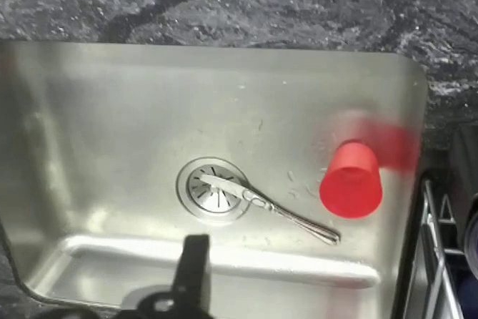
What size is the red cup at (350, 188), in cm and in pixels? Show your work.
True span ≈ 10.0 cm
Edge pixels: (350, 141), (350, 218)
Span in pixels = 218 - 141 = 77 px
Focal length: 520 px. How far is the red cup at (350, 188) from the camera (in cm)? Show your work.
Depth = focal length · true span / span in pixels = 520 · 10.0 / 77 = 67.5 cm
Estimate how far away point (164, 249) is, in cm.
84.3
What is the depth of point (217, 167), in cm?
76.0
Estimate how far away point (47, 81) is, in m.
0.732
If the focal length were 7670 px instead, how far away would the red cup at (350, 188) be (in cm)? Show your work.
Depth = focal length · true span / span in pixels = 7670 · 10.0 / 77 = 996.1 cm
